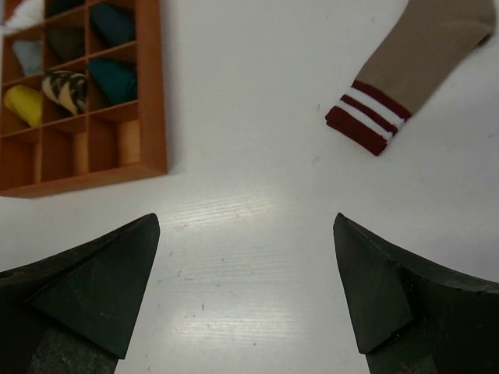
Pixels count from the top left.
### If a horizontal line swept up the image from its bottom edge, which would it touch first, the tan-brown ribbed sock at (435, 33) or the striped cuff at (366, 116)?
the striped cuff

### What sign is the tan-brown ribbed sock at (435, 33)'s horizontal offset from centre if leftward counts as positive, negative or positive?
negative

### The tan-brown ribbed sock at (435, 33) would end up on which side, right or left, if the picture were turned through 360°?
right

